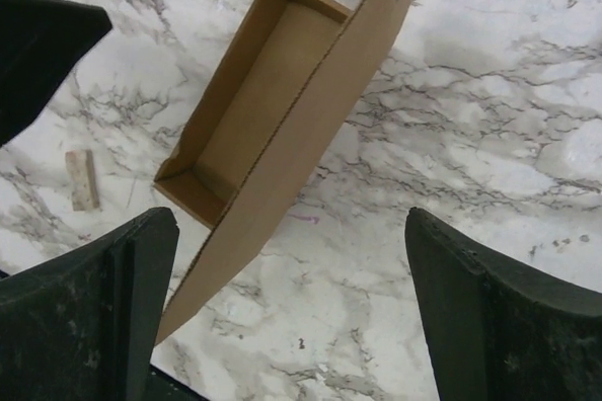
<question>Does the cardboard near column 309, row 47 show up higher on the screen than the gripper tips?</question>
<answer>Yes.</answer>
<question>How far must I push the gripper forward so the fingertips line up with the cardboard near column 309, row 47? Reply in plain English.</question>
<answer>0.205 metres along the approach axis.</answer>
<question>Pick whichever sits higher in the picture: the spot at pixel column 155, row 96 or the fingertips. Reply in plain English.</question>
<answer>The spot at pixel column 155, row 96 is higher in the picture.</answer>
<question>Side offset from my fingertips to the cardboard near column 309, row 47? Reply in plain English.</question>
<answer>0.009 metres right, more or less.</answer>
